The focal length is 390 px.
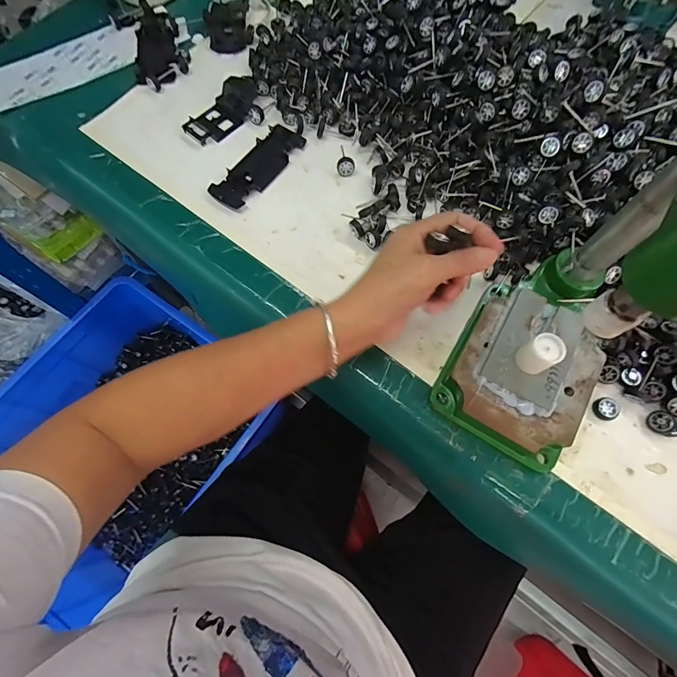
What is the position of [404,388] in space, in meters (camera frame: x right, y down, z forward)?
(0.061, 0.046, 0.356)

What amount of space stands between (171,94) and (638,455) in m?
0.64

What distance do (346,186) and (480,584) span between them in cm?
53.6

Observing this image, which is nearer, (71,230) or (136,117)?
(136,117)

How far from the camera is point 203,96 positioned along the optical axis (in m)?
0.47

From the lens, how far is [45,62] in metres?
0.49

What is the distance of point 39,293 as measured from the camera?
2.480 feet

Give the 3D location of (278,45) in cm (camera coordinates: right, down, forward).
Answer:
(-7.6, -37.4, 49.1)

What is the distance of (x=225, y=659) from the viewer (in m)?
0.23

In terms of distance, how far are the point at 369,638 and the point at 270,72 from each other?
2.103 ft

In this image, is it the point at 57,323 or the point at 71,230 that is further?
the point at 57,323

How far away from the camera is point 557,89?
37.8cm

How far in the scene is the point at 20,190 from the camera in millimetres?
674

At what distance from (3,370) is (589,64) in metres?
1.31

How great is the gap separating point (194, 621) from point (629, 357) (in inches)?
15.96

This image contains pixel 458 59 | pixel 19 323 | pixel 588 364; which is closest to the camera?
pixel 588 364

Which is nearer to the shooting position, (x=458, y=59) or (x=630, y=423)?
(x=630, y=423)

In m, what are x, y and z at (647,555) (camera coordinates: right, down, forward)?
(0.248, 0.175, 0.310)

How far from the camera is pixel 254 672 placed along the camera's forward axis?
0.780 feet

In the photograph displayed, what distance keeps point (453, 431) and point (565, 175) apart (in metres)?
0.27

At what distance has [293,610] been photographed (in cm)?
34.4

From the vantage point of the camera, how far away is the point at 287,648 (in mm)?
263

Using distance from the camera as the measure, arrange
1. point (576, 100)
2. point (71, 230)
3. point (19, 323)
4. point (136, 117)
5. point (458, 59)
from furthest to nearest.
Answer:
point (19, 323)
point (71, 230)
point (136, 117)
point (458, 59)
point (576, 100)
